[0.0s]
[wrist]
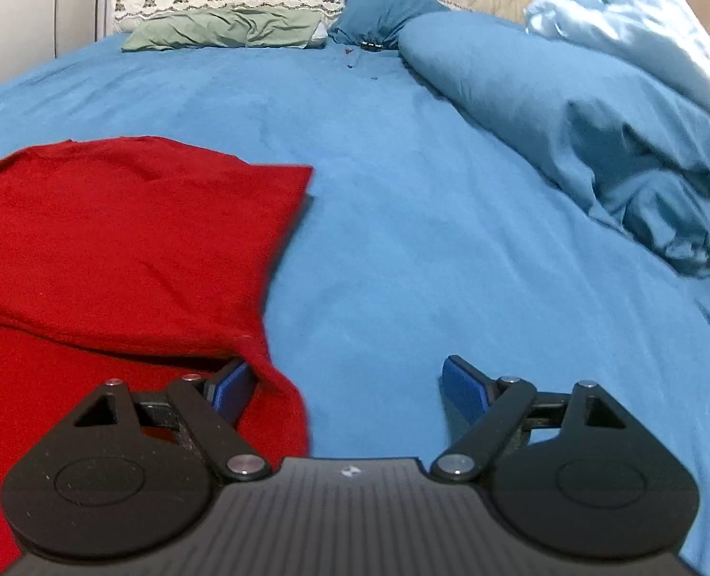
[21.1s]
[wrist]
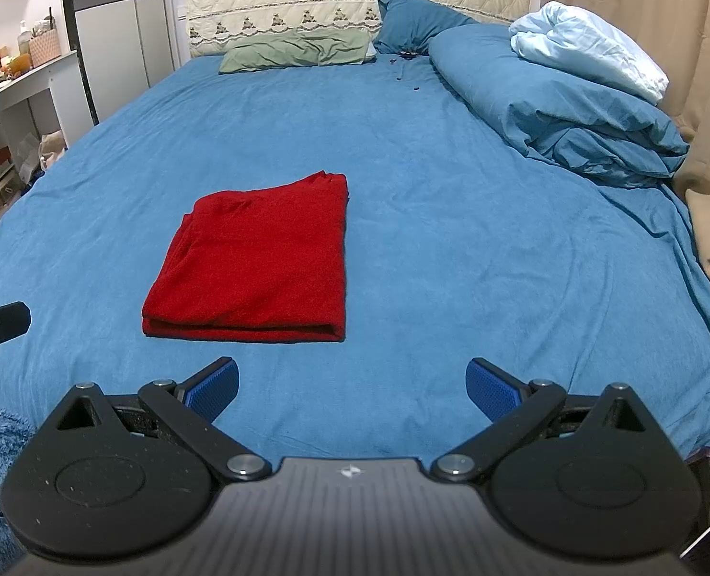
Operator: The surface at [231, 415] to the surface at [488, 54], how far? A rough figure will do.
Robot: Straight line: 100 cm.
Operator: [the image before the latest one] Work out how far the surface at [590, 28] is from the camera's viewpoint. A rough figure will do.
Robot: About 31 cm.
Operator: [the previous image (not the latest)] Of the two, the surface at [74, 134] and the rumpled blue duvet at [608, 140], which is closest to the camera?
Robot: Closer: the rumpled blue duvet at [608, 140]
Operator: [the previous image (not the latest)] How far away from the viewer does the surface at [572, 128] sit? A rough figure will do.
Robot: The surface at [572, 128] sits about 28 cm away.
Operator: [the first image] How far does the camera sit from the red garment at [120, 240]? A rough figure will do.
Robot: About 16 cm from the camera.
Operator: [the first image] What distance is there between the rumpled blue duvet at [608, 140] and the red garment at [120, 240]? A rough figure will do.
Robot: approx 40 cm
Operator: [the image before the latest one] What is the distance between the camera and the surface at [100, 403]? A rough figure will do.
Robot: It's about 7 cm away.
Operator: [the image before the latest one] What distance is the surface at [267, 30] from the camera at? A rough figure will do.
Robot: The depth is 80 cm.
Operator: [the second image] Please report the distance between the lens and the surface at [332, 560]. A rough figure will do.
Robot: 4 cm.
